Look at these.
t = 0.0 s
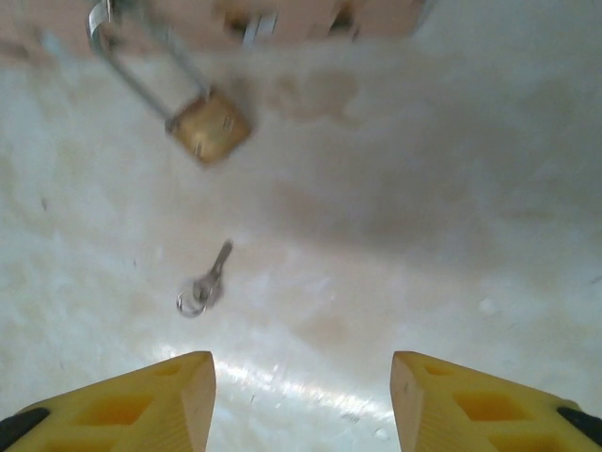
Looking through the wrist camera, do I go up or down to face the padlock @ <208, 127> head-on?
up

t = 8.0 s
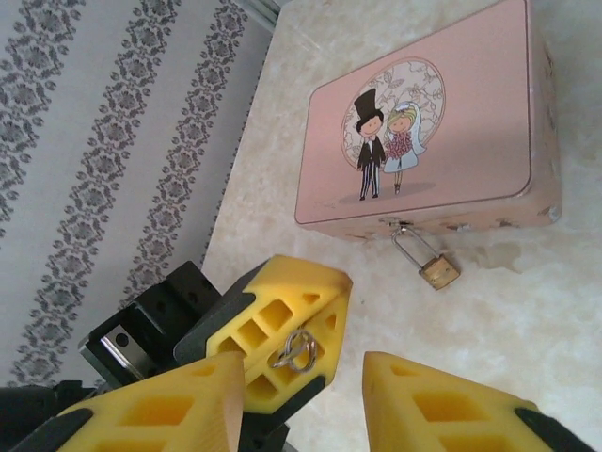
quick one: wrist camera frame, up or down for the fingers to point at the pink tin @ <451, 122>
up

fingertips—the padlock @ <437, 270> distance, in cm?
about 29.2 cm

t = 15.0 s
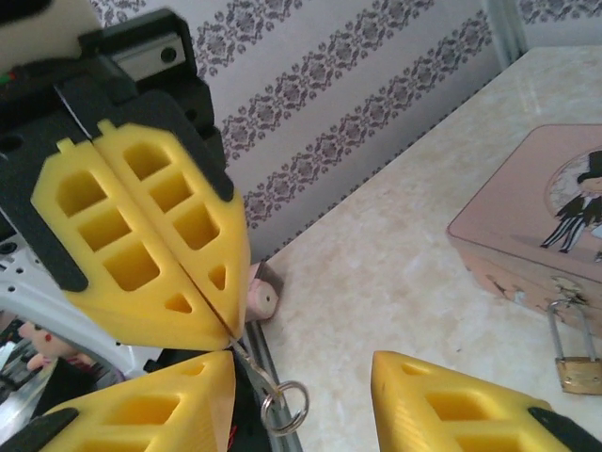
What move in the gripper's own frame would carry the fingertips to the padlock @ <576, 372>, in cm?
right by 21.5 cm; down by 15.2 cm; forward by 14.0 cm

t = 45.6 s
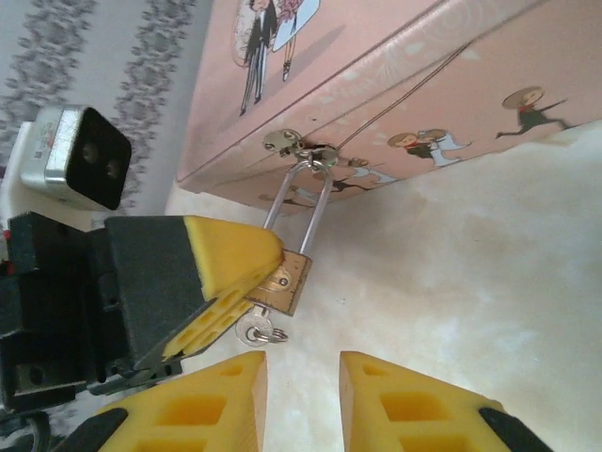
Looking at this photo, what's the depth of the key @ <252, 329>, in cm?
about 16.5 cm

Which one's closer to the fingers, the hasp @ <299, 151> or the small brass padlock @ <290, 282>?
the small brass padlock

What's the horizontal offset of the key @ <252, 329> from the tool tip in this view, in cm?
left by 2.2 cm

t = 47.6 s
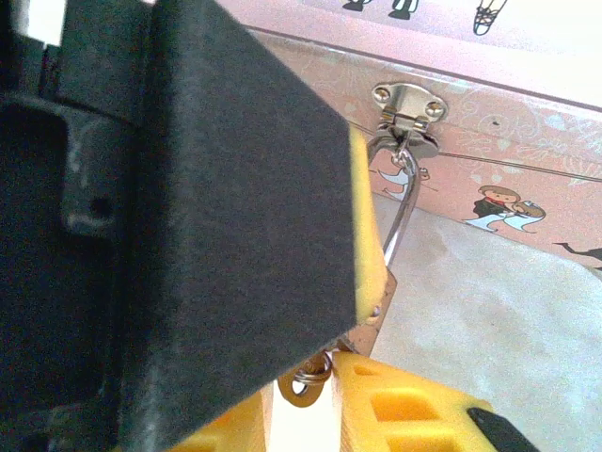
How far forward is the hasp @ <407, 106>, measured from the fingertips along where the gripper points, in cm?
about 4.6 cm

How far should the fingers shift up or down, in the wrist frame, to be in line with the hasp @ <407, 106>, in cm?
up by 5.8 cm

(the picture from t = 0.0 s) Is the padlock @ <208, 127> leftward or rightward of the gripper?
left

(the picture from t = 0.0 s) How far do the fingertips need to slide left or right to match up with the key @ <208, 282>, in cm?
left by 4.7 cm

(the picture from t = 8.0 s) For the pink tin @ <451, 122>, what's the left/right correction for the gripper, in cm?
right by 12.7 cm

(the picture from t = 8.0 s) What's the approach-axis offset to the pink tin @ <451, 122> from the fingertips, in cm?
about 24.9 cm

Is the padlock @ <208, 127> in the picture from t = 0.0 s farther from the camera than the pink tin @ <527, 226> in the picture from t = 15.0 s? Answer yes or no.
no

